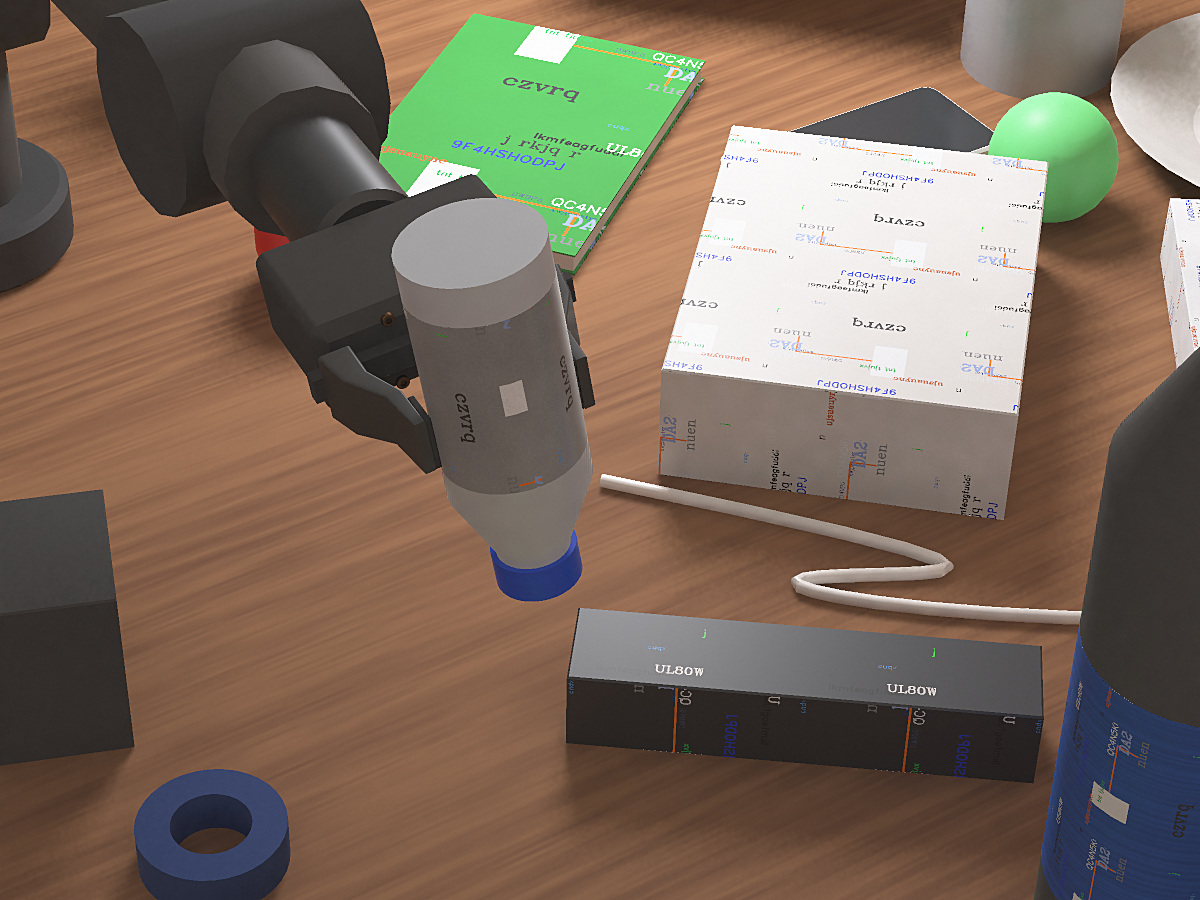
Say the depth of the book at pixel 540,123. (in centimetres) Leave out the unit. 149.9
How far does the ball at pixel 1065,149 lie from the point of view of this shot in centimetres? Leave out the unit. 140.9
At what distance from the camera does the bottle at pixel 499,384 appear in centimetres? Leave out the unit. 87.9
Is distance camera to pixel 305,513 smaller than 60 cm? Reply YES or NO. NO
Camera distance of the box at pixel 805,695 in centimetres? Leave out the unit. 112.0
Which is closer to where the photo was taken from, pixel 1167,140 or pixel 831,755? pixel 831,755
